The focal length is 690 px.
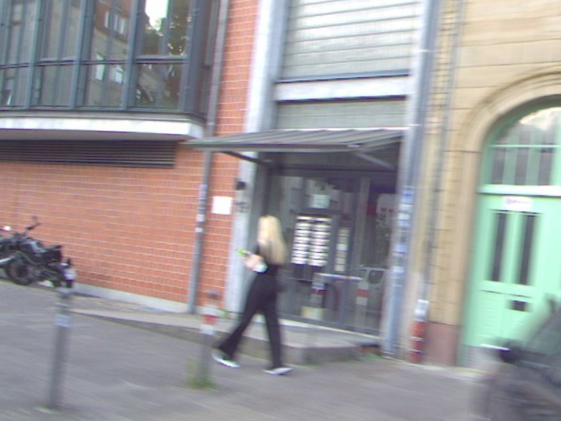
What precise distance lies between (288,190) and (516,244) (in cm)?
503

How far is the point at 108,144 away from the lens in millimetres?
15313

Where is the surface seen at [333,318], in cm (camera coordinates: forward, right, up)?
(1128, 85, -169)

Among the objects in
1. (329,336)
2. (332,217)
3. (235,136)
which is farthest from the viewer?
(235,136)

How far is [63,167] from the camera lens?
53.5 ft

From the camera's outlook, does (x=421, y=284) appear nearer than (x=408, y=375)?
No

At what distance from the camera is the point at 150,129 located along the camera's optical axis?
13544 millimetres

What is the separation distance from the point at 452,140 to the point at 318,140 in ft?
6.17

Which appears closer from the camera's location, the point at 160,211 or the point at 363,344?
the point at 363,344

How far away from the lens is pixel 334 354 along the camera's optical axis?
29.4ft

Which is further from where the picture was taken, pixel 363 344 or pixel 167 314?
pixel 167 314

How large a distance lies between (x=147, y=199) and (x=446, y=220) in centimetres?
671

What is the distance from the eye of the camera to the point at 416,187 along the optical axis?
998 centimetres

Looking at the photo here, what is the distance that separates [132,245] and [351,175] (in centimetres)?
516

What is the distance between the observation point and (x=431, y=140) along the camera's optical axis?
992 cm

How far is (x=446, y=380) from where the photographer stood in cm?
830

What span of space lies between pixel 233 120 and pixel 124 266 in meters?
3.77

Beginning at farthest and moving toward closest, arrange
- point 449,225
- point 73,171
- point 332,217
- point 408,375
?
point 73,171 → point 332,217 → point 449,225 → point 408,375

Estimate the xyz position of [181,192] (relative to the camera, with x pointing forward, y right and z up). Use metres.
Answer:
(13.57, -1.75, 0.29)

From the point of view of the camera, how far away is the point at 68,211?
1601 cm

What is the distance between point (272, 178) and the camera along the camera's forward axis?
41.5ft

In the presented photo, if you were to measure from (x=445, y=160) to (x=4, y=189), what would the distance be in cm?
1184

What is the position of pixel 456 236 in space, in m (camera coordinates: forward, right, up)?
(9.44, 2.45, -0.33)
